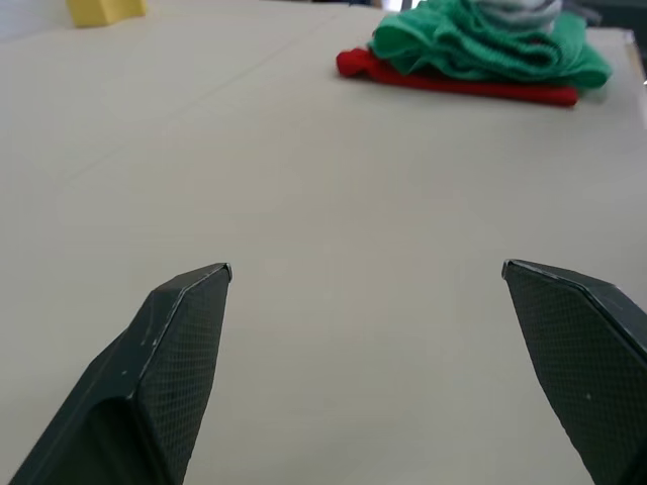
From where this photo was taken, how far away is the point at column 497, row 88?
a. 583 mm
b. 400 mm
b. 400 mm
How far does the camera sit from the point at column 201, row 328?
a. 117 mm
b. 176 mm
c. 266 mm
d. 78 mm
d. 78 mm
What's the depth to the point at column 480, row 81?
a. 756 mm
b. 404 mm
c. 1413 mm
b. 404 mm
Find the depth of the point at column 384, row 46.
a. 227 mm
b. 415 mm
b. 415 mm
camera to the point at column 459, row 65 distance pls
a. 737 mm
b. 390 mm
b. 390 mm
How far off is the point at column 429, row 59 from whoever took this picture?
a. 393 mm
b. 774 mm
a. 393 mm
